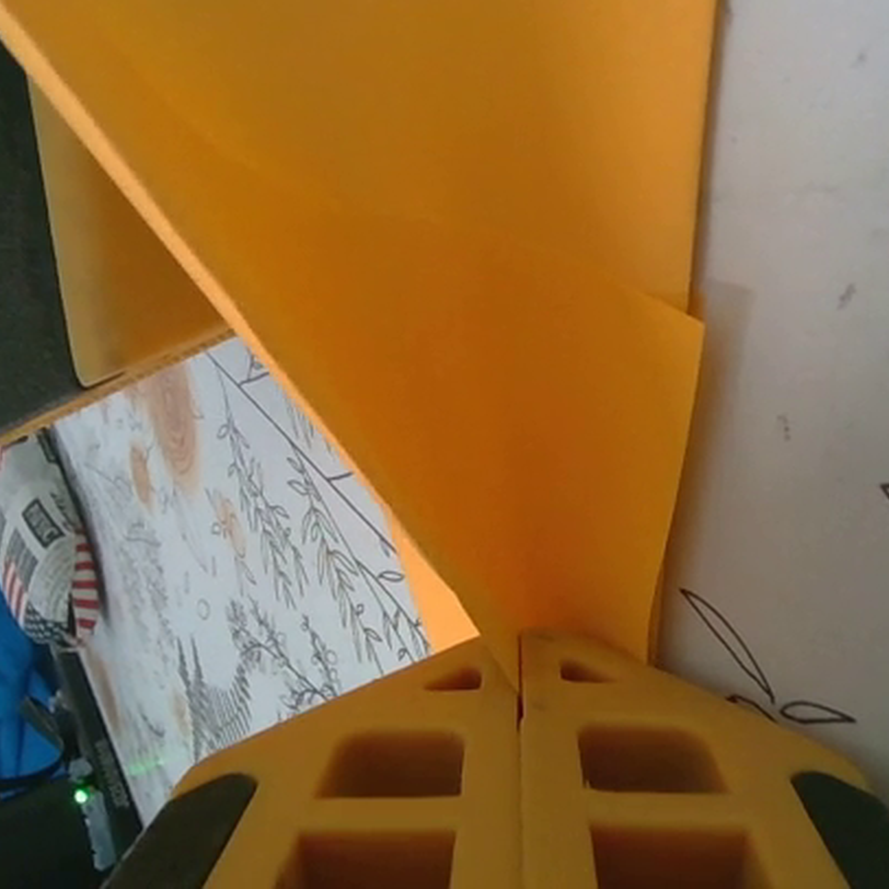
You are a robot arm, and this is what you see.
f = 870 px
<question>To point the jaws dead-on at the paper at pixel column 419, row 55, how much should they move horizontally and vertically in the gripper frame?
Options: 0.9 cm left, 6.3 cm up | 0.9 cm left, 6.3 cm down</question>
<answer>0.9 cm left, 6.3 cm up</answer>
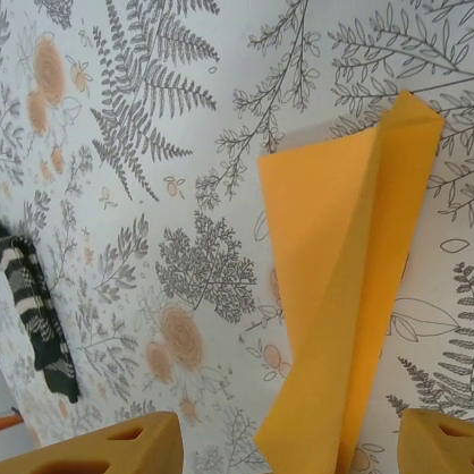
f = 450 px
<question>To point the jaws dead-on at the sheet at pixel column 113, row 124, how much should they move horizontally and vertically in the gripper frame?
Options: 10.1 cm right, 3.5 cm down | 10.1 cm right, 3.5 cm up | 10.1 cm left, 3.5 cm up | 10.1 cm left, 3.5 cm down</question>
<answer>10.1 cm left, 3.5 cm up</answer>
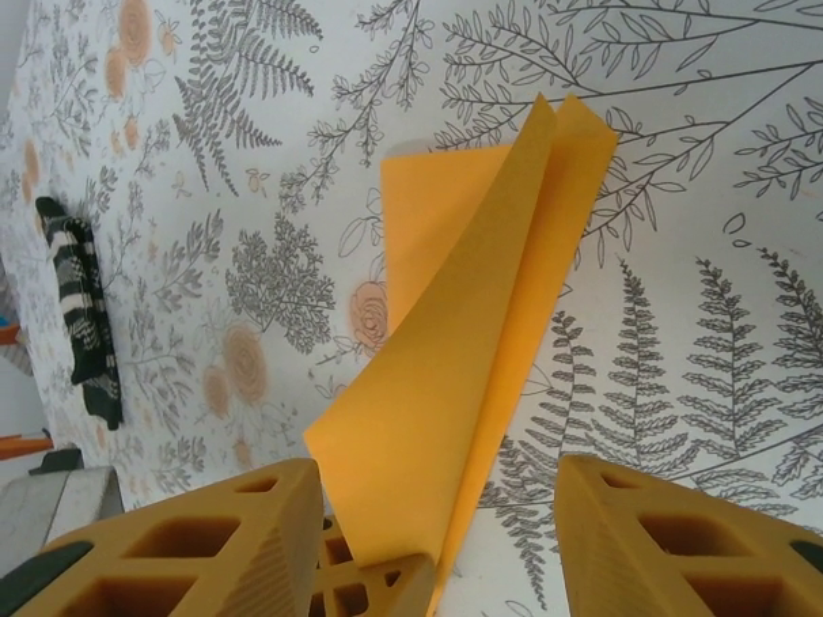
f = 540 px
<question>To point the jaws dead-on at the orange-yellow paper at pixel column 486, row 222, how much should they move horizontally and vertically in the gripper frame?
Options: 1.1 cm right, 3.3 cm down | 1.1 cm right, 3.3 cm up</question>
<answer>1.1 cm right, 3.3 cm up</answer>
